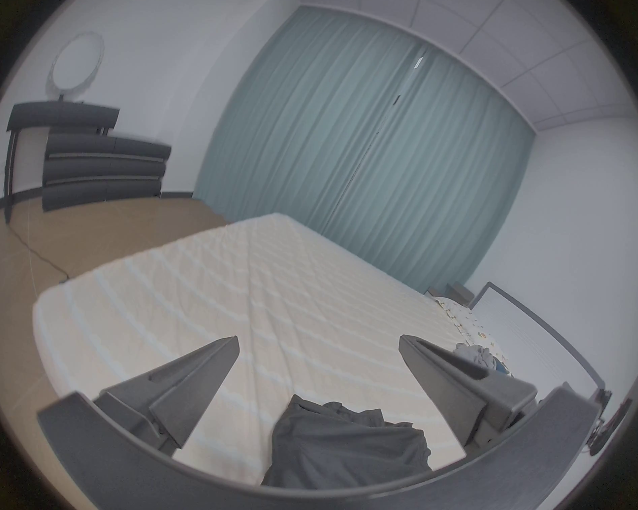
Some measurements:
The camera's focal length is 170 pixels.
The camera's distance to the point at column 169, row 223 comes out to 1.14 m.
The camera's distance to the point at column 419, row 275 comes out to 1.70 m.
The camera's distance to the point at column 376, row 179 comes out to 1.50 m.
The camera's distance to the point at column 254, row 367 comes out to 0.26 m.
The camera's distance to the point at column 239, row 256 comes out to 0.53 m.
